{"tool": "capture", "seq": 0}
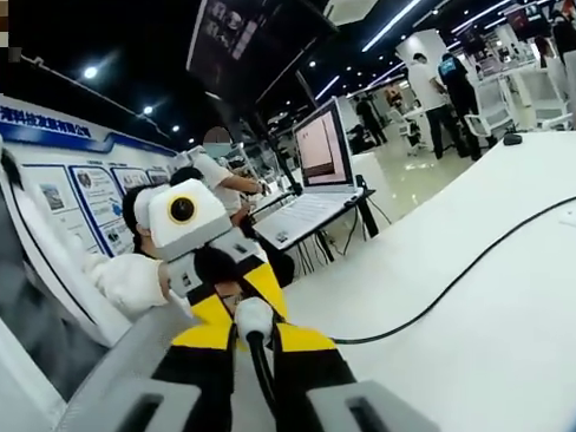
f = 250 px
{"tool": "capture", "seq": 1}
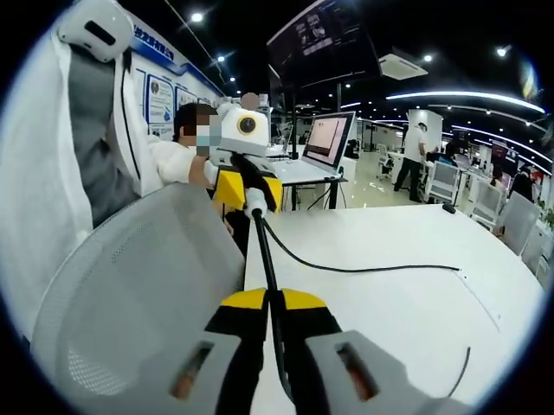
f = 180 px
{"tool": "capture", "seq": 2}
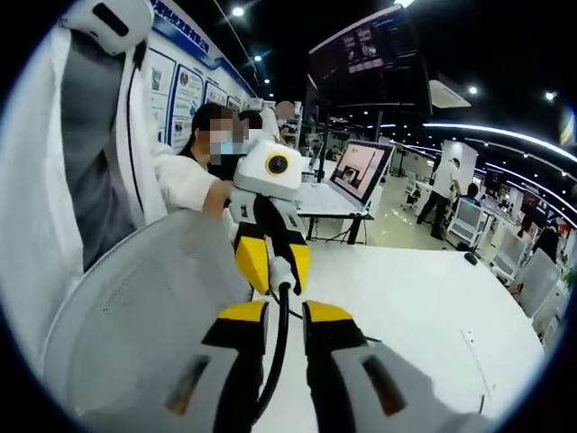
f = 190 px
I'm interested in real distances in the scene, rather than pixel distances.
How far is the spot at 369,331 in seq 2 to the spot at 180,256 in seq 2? 40.5 centimeters
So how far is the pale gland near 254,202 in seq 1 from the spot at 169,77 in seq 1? 281.4 centimeters
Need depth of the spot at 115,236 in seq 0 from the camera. 180.7 centimeters
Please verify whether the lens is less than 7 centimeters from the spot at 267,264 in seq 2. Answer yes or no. no
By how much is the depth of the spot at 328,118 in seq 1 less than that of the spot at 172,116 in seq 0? 325.2 centimeters
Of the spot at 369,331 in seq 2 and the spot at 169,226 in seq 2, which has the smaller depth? the spot at 169,226 in seq 2
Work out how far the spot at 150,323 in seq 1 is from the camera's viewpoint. 15.4 centimeters
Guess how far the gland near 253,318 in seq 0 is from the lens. 11.8 centimeters
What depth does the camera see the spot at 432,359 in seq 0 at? 25.3 centimeters
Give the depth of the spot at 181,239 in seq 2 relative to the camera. 26.3 centimeters
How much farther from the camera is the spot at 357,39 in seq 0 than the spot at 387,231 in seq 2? 145.1 centimeters
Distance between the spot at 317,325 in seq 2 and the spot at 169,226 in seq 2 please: 25.4 centimeters
